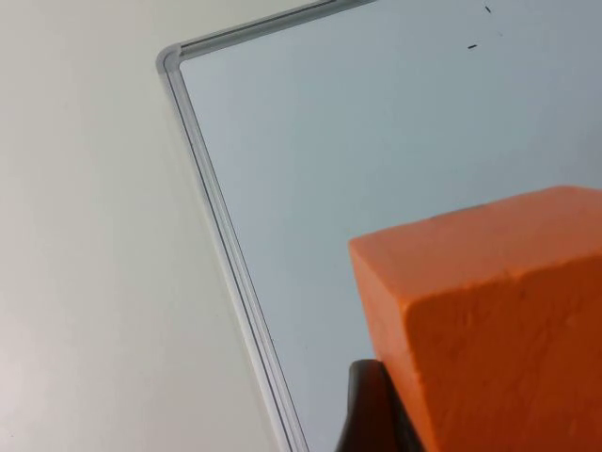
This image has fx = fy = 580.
What distance separates the point at 21,134 from the camera? Answer: 455 mm
How far off is the orange cube near 489,320 from whoever took this picture? Answer: 81 mm
Give an estimate of the distance between the point at 258,314 and the point at 483,294. Answer: 327 mm
